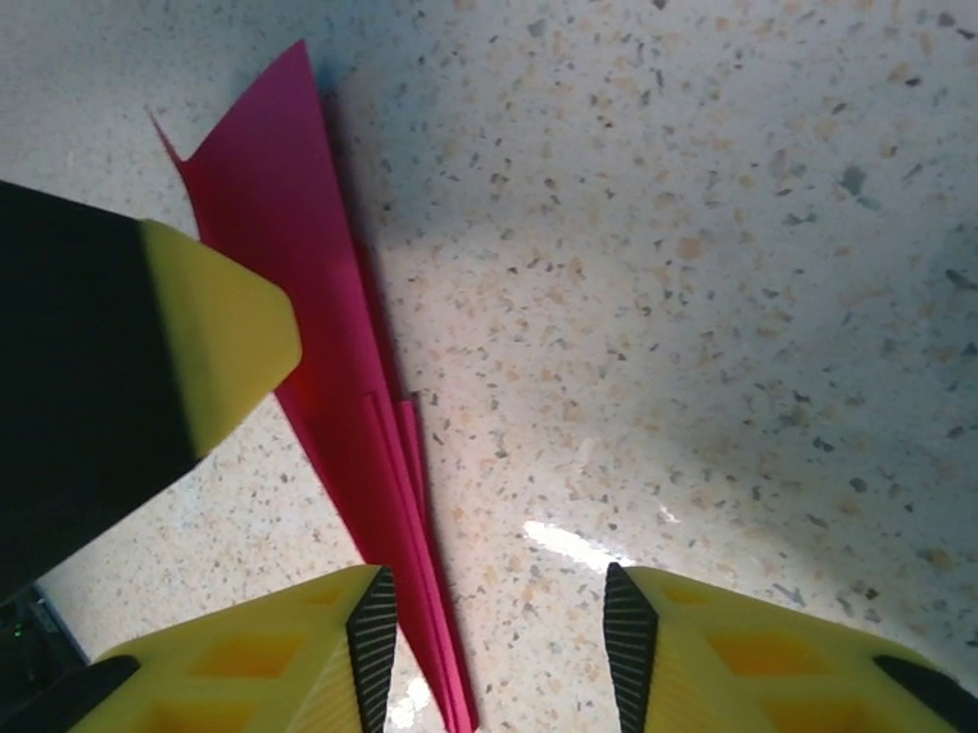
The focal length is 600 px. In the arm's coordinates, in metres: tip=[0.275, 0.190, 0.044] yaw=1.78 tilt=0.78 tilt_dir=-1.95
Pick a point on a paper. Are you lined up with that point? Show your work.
Paper: pixel (260, 179)
Where the gripper would land if lowered straight down: (618, 531)
Error right in the picture ≈ -0.114 m
Error up in the picture ≈ 0.089 m
Picture right, in the arm's axes = (cos(yaw), sin(yaw)) = (cos(1.78), sin(1.78)) = (-0.208, 0.978)
Picture up, in the arm's axes = (-sin(yaw), cos(yaw)) = (-0.978, -0.208)
Move = error right × picture right + error up × picture up = -0.114 × (-0.208, 0.978) + 0.089 × (-0.978, -0.208) = (-0.063, -0.130) m
Goal = tip + move = (0.275, 0.190) + (-0.063, -0.130) = (0.212, 0.060) m
Length of the move = √((-0.063)² + (-0.130)²) = 0.144 m
Lined up (within 0.02 m)? 0.144 ≥ 0.02, so no
